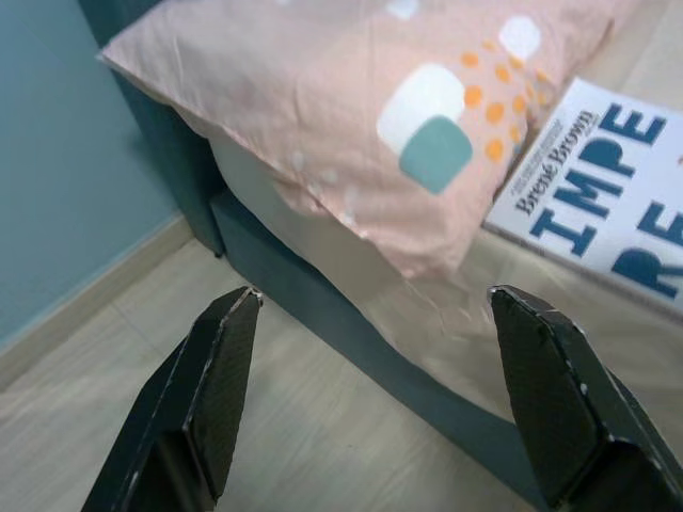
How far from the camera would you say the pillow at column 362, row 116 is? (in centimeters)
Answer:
30.4
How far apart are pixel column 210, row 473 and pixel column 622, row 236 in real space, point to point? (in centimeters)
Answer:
33.1
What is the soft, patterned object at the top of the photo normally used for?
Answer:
It is normally used to support a person's head while they rest or sleep.
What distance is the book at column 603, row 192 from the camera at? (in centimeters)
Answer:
32.9
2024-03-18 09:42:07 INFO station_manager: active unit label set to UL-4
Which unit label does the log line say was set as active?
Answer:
The active unit label was set to UL-4.
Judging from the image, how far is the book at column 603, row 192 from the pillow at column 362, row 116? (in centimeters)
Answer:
19.0
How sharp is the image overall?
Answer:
Slightly soft and grainy
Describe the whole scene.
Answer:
The corner of a bed with a teal frame and a beige sheet stands beside a blue wall on a pale floor. A pink pillow with white, teal and orange shapes lies on the bed, next to a white book with blue lettering. Two dark gripper fingers reach in from the bottom of the view.
